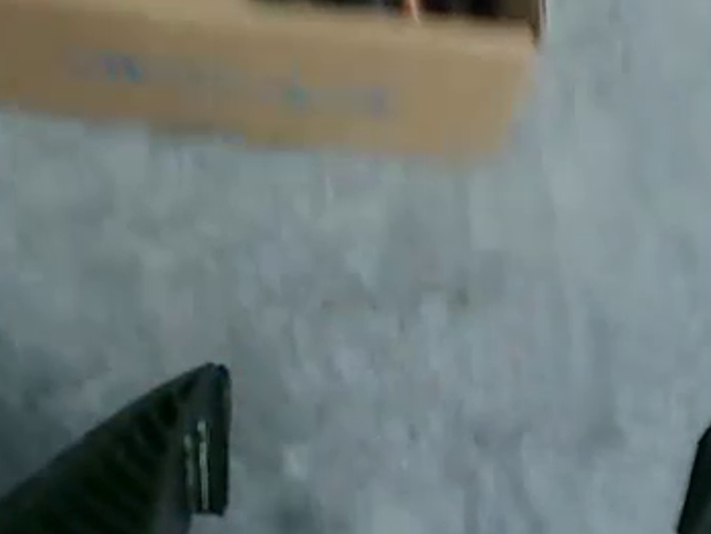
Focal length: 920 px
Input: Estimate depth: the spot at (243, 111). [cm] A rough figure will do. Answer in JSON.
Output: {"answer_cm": 26}
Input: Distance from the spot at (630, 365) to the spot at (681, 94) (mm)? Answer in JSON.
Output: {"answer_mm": 98}
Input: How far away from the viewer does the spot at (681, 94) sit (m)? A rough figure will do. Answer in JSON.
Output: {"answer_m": 0.29}
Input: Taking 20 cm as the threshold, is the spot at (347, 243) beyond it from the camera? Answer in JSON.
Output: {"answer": true}
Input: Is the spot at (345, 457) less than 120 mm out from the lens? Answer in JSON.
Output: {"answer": false}
